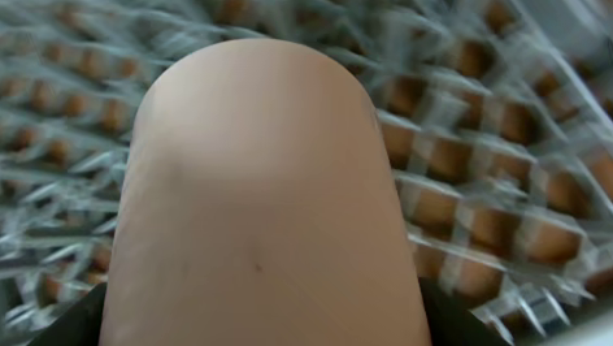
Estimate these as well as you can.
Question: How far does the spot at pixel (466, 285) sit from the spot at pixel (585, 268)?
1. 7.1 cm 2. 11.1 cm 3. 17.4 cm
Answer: 1

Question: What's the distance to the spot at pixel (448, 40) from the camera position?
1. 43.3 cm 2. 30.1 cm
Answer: 2

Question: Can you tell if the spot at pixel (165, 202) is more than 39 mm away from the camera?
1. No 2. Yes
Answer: 2

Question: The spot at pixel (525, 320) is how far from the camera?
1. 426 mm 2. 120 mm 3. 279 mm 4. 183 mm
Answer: 3

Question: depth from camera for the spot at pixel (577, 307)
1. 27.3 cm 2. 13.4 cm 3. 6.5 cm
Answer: 1

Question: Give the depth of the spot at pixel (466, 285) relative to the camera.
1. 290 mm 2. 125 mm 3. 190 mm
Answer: 1

